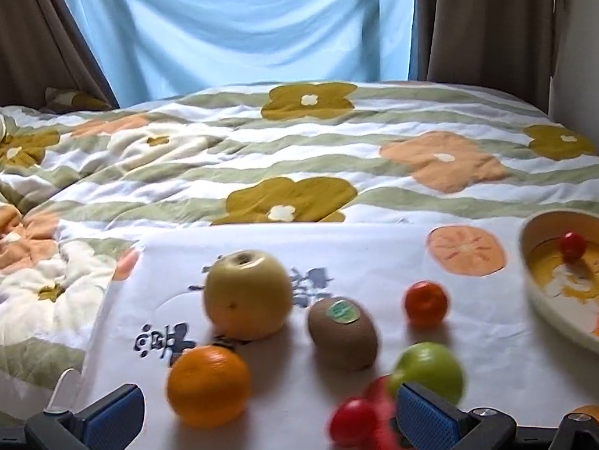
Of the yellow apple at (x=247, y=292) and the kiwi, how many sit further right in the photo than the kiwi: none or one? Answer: None
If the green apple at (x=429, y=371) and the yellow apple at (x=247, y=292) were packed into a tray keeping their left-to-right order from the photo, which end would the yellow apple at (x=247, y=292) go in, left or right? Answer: Left
